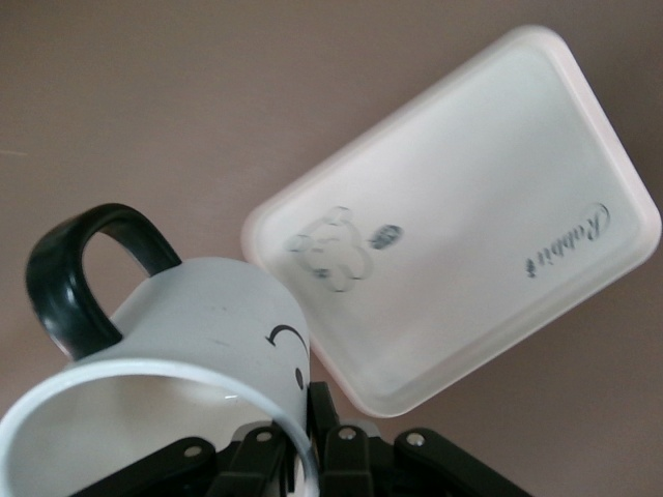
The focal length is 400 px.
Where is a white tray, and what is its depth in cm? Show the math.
Location: (491, 204)
Endpoints: (385, 120), (528, 334)
Apparent size = sqrt((528 - 385)**2 + (334 - 120)**2) = 257 px
Physical size ~ 22.1 cm
Distance from the camera = focal length * physical size / apparent size = 400 * 22.1 / 257 = 34.4 cm
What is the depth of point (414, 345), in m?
0.356
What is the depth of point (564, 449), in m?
0.375
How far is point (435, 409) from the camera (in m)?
0.368
